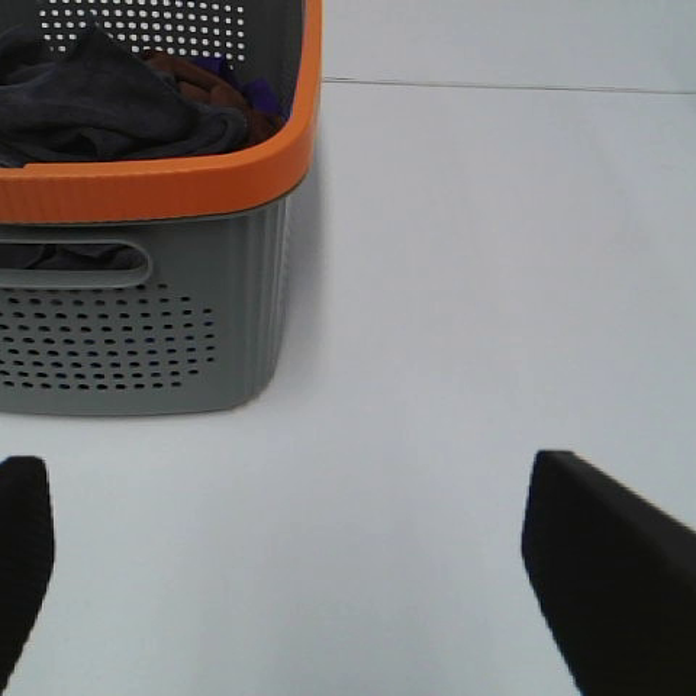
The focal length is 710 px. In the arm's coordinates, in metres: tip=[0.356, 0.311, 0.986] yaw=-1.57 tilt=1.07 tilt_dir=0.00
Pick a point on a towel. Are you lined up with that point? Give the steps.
Towel: pixel (80, 102)
Going straight down, the gripper lands: below the image
Error right in the image ≈ -0.126 m
Error up in the image ≈ 0.343 m
Image right, in the arm's axes = (cos(yaw), sin(yaw)) = (cos(-1.57), sin(-1.57)) = (0.001, -1.000)
Image up, in the arm's axes = (-sin(yaw), cos(yaw)) = (1.000, 0.001)
Move = error right × image right + error up × image up = -0.126 × (0.001, -1.000) + 0.343 × (1.000, 0.001) = (0.343, 0.126) m
Target = tip + move = (0.356, 0.311) + (0.343, 0.126) = (0.699, 0.437) m
Length of the move = √(0.343² + 0.126²) = 0.365 m
Lined up (within 0.02 m)? 0.365 ≥ 0.02, so no
